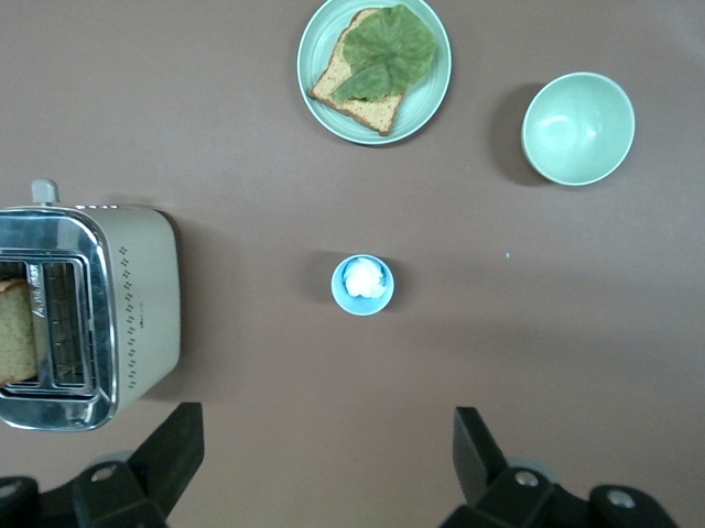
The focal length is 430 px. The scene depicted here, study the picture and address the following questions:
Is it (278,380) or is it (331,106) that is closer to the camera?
(331,106)

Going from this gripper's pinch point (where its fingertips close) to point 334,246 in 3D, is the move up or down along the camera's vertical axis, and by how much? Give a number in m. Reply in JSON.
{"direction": "up", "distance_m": 0.093}

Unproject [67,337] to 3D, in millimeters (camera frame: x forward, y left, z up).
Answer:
(483, 329, -78)

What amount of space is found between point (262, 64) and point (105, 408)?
1.556ft

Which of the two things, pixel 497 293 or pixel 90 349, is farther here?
pixel 497 293

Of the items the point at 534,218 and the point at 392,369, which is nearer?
the point at 534,218

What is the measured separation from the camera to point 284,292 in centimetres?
62.0

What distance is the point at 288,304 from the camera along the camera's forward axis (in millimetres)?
622

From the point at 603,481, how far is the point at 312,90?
706 mm

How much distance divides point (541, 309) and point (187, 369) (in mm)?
528

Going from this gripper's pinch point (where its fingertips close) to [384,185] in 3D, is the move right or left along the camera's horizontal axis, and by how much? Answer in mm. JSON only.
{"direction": "right", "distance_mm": 51}

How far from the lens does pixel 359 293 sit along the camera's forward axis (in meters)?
0.588

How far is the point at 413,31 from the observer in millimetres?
540

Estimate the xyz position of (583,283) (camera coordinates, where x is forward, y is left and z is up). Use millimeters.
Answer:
(597, -320, -20)

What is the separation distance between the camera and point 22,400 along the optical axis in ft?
1.582

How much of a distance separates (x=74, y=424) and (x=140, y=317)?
0.139 meters

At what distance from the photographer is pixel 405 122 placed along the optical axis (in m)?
0.571

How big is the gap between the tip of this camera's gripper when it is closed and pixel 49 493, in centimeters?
8.9

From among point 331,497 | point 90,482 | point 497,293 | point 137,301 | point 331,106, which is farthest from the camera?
point 331,497

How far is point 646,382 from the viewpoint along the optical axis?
614mm

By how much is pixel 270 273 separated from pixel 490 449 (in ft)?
1.724

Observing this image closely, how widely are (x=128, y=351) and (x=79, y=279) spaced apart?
98 mm

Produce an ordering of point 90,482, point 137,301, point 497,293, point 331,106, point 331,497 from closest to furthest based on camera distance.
point 90,482, point 137,301, point 331,106, point 497,293, point 331,497

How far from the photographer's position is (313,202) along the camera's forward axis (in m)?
0.599

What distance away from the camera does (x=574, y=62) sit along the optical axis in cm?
55.7

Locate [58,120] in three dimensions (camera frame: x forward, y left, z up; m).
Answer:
(0.597, 0.419, 0.210)

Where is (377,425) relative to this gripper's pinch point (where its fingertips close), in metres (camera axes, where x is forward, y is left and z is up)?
(0.478, -0.042, -0.174)
